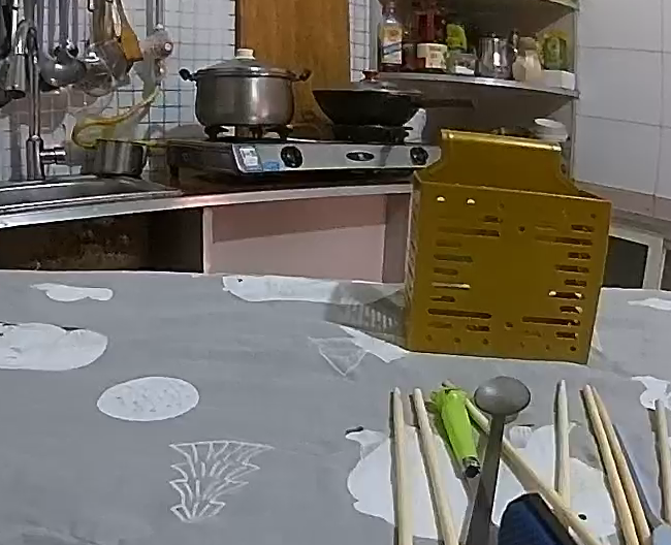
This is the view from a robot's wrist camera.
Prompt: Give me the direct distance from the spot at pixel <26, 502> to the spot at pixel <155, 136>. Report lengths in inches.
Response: roughly 62.3 inches

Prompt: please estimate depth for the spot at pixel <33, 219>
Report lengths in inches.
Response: roughly 40.2 inches

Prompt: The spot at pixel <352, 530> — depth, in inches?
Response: roughly 10.4 inches

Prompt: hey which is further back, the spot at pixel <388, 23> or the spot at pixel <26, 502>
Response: the spot at pixel <388, 23>

